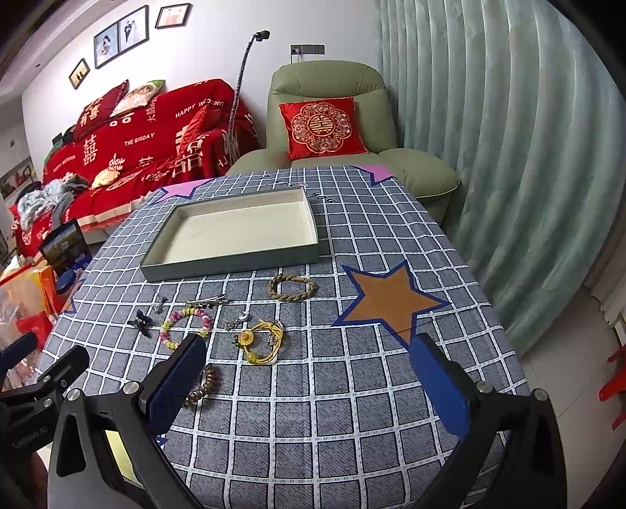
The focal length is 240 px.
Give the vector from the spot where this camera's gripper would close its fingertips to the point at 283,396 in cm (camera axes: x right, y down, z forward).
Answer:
(-2.3, 9.1, 8.4)

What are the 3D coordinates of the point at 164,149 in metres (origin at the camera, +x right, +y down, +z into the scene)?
(-1.033, -0.861, 1.376)

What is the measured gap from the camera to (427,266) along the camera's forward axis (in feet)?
1.132

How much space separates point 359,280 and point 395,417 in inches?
7.43

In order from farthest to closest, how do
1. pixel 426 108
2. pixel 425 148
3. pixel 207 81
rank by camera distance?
1. pixel 207 81
2. pixel 425 148
3. pixel 426 108

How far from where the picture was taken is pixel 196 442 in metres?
0.172

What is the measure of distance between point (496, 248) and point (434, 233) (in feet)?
1.691

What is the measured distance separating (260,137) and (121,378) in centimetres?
183.4

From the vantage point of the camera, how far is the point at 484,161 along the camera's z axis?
2.080 ft

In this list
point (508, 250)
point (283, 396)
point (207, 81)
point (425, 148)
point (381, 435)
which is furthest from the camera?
point (207, 81)

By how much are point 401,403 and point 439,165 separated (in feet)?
3.255

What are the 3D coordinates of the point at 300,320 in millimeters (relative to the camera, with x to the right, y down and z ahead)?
(-7, 63, 283)

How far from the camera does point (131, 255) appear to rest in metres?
0.406

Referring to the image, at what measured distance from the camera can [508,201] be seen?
571mm

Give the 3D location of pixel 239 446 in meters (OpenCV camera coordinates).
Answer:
(-0.062, 0.167, 0.173)

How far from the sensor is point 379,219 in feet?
1.475

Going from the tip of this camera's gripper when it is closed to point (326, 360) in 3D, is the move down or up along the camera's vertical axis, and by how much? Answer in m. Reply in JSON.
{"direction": "down", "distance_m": 0.062}

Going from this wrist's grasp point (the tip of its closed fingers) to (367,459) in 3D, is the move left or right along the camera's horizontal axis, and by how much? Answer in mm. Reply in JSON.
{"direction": "right", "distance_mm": 54}

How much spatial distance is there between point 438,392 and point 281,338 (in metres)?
0.210

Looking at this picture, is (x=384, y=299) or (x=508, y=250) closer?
(x=384, y=299)

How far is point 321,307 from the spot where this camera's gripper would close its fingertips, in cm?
16.7

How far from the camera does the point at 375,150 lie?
1.206 meters

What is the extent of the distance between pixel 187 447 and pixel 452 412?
23.5 cm

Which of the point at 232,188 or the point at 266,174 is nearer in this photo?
the point at 232,188

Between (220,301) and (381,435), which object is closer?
(381,435)

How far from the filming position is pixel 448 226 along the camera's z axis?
3.164 ft

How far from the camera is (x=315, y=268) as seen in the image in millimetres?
350
